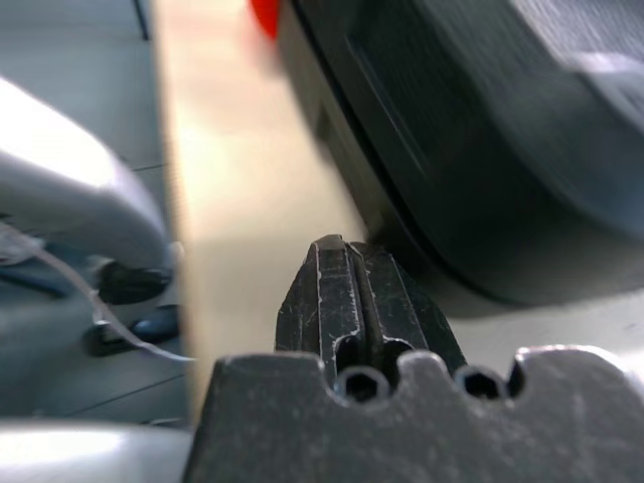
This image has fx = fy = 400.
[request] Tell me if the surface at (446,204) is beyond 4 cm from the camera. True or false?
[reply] true
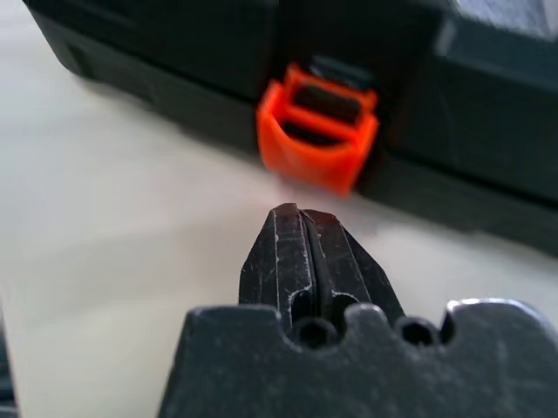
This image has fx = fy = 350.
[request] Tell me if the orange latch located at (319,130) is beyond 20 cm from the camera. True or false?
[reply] false
